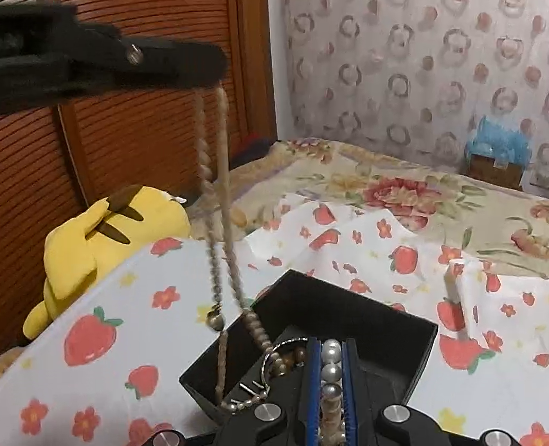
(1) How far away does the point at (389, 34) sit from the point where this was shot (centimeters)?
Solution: About 162.3 cm
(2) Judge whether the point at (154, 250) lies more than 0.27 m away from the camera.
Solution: Yes
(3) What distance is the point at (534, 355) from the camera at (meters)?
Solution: About 0.427 m
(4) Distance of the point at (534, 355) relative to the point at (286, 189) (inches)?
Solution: About 34.2 in
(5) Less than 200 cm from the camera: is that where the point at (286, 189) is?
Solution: Yes
